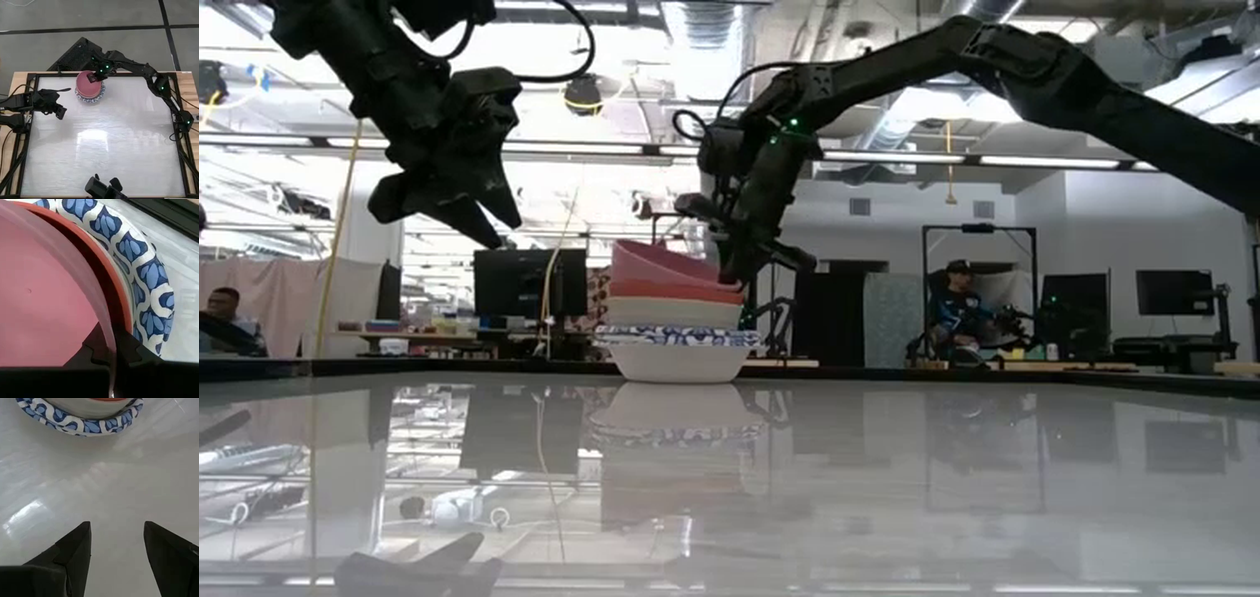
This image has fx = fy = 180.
Query: Quick sanity check: pixel (112,343) more than 10 centimetres out from the camera? (Y/N)
Result: N
Query: I need to know which of pixel (166,213) and pixel (142,357) is farther from the camera.
Result: Pixel (166,213), by depth.
Query: Let me know the depth of pixel (183,224). Round it.
Result: Depth: 17 centimetres.
Query: Pixel (170,256) or pixel (109,346), farther from camera?
Result: Pixel (170,256) is more distant.
Query: Taking depth into account, what's the distance between pixel (183,224) and pixel (142,357)? Round it.
Result: The distance is about 15 centimetres.
Query: What's the depth of pixel (125,217) in this frame? Round it.
Result: Somewhere near 18 centimetres.
Query: how far apart pixel (166,213) and pixel (112,343)
Round it.
Result: Approximately 14 centimetres.
